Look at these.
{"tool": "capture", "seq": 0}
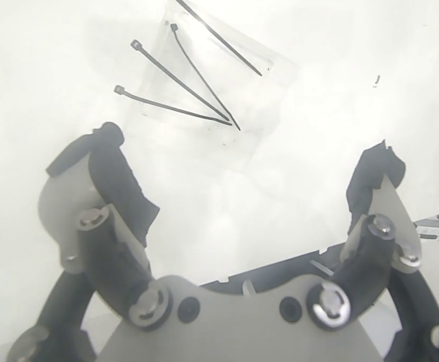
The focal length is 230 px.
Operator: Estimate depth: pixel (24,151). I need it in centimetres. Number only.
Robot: 20.5
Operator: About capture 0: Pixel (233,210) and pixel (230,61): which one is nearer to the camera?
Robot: pixel (230,61)
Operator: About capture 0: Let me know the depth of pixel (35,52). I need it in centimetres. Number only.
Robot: 16.7
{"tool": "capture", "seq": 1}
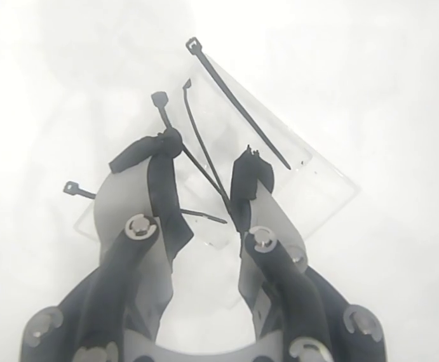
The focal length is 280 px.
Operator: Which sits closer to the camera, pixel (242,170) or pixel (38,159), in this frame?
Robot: pixel (242,170)
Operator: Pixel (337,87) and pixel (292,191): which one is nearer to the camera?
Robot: pixel (337,87)
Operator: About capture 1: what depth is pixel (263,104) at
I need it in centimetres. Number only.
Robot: 15.2
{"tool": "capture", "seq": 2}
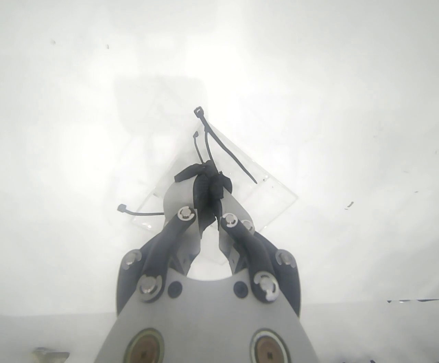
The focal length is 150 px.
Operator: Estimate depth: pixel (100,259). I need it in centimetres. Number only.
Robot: 18.9
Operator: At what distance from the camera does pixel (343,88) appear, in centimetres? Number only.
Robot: 12.5
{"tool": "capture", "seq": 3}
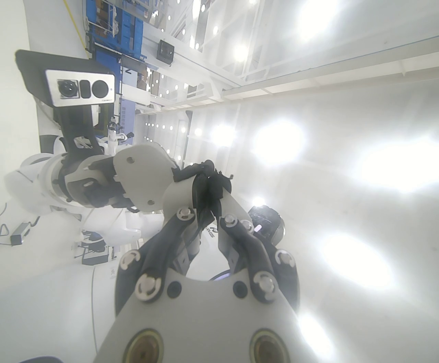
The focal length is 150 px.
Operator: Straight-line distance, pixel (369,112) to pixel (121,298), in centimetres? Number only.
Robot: 415.8
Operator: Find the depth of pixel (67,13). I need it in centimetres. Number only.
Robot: 266.2
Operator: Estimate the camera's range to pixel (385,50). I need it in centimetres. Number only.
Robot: 251.1
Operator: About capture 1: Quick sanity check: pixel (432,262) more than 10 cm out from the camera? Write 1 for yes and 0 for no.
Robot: 1
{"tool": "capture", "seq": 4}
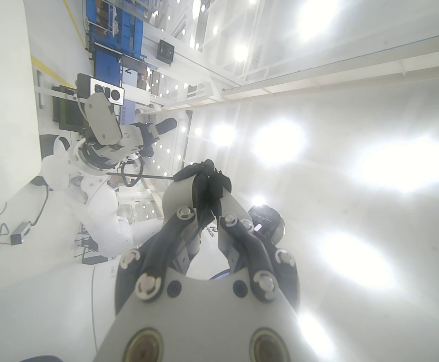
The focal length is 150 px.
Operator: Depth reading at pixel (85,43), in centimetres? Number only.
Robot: 368.0
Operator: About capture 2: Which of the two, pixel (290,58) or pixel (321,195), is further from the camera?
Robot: pixel (321,195)
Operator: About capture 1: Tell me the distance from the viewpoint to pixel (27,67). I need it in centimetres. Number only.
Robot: 13.1
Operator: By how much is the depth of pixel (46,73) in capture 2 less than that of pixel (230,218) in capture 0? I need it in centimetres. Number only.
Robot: 16.0
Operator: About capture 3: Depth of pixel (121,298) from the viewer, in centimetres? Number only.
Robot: 6.2
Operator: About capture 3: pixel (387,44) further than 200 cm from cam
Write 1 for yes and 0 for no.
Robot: 1
